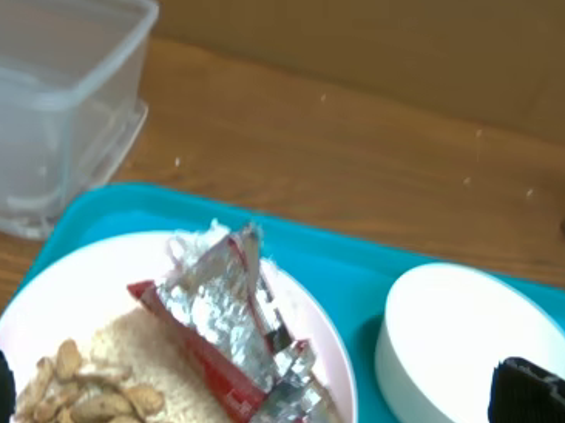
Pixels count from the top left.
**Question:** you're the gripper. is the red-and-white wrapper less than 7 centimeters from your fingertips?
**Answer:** no

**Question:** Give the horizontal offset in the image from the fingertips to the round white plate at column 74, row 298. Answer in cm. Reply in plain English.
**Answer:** For the round white plate at column 74, row 298: 10 centimeters left.

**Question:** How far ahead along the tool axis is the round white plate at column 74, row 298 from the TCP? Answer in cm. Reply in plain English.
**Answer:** 16 centimeters or so.

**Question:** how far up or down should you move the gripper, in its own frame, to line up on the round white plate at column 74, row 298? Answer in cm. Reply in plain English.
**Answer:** The gripper's vertical error to the round white plate at column 74, row 298, expressed in its own frame, is 10 centimeters down.

